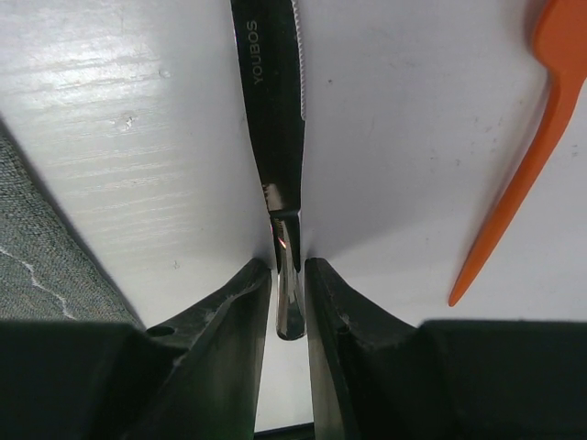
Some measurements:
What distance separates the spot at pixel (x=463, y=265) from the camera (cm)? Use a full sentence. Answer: In this image, the depth of the spot at pixel (x=463, y=265) is roughly 17 cm.
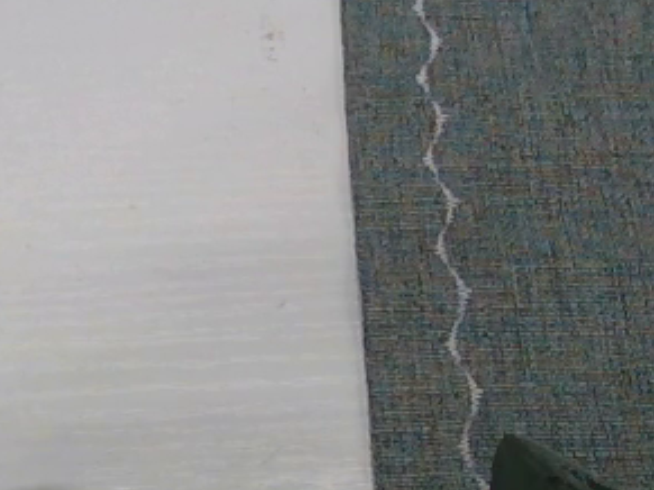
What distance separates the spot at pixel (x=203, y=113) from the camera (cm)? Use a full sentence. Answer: In this image, the depth of the spot at pixel (x=203, y=113) is roughly 22 cm.
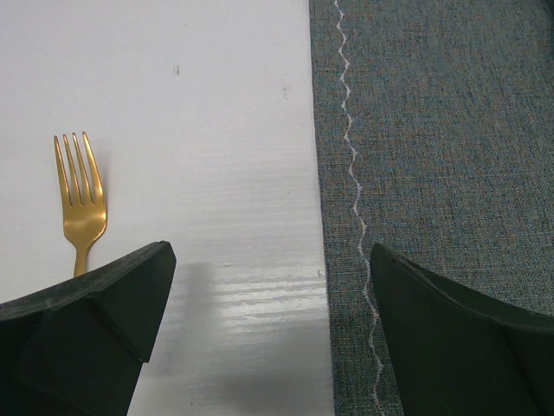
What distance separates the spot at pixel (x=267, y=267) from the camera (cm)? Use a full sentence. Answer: In this image, the depth of the spot at pixel (x=267, y=267) is roughly 19 cm.
